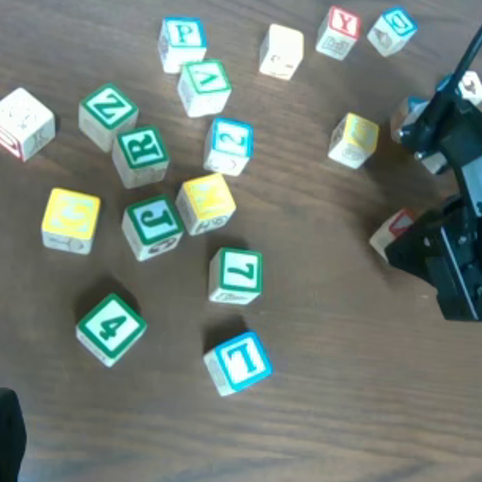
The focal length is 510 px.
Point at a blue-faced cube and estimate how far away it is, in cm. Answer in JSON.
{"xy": [229, 136], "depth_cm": 38.3}
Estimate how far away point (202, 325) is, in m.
0.36
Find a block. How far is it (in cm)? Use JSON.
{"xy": [19, 118], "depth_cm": 33.4}
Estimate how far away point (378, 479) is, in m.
0.36
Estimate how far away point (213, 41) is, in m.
0.45
